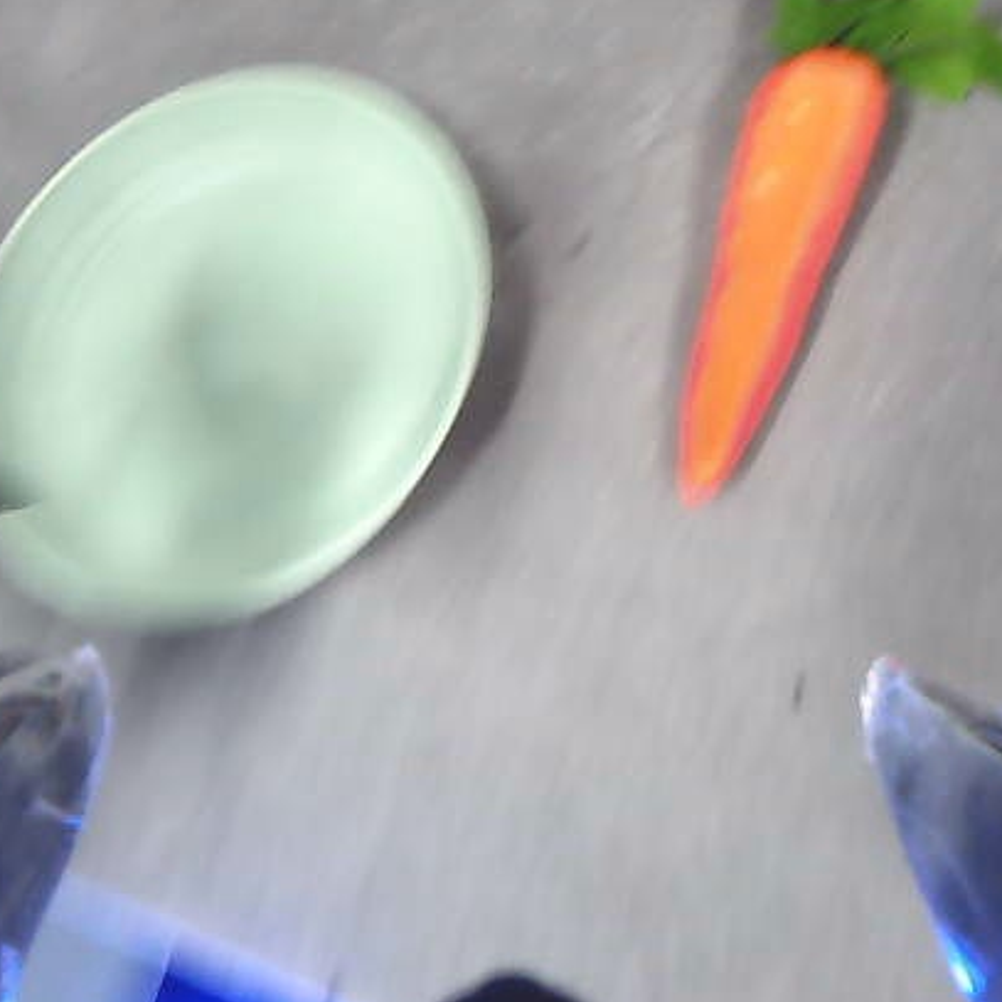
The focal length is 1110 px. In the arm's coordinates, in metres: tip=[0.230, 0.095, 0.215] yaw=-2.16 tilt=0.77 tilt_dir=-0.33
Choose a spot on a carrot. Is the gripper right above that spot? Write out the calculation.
Carrot: pixel (784, 259)
Going straight down, the gripper lands at: (658, 818)
Error right in the image: about 0.048 m
Error up in the image: about 0.161 m
Image right, in the arm's axes = (cos(yaw), sin(yaw)) = (cos(-2.16), sin(-2.16)) = (-0.556, -0.831)
Image up, in the arm's axes = (-sin(yaw), cos(yaw)) = (0.831, -0.556)
Move = error right * image right + error up * image up = 0.048 * (-0.556, -0.831) + 0.161 * (0.831, -0.556) = (0.107, -0.129) m
New position = tip + move = (0.230, 0.095) + (0.107, -0.129) = (0.337, -0.034) m
Distance to move = sqrt(0.107^2 + (-0.129)^2) = 0.168 m
Lined up (within 0.02 m)? 0.168 >= 0.02, so no
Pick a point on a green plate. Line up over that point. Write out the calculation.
Green plate: pixel (217, 343)
Going straight down, the gripper lands at: (658, 818)
Error right in the image: about -0.155 m
Error up in the image: about 0.168 m
Image right, in the arm's axes = (cos(yaw), sin(yaw)) = (cos(-2.16), sin(-2.16)) = (-0.556, -0.831)
Image up, in the arm's axes = (-sin(yaw), cos(yaw)) = (0.831, -0.556)
Move = error right * image right + error up * image up = -0.155 * (-0.556, -0.831) + 0.168 * (0.831, -0.556) = (0.226, 0.035) m
New position = tip + move = (0.230, 0.095) + (0.226, 0.035) = (0.456, 0.130) m
Distance to move = sqrt(0.226^2 + 0.035^2) = 0.229 m
Lined up to begin with (within 0.02 m)? 0.229 >= 0.02, so no
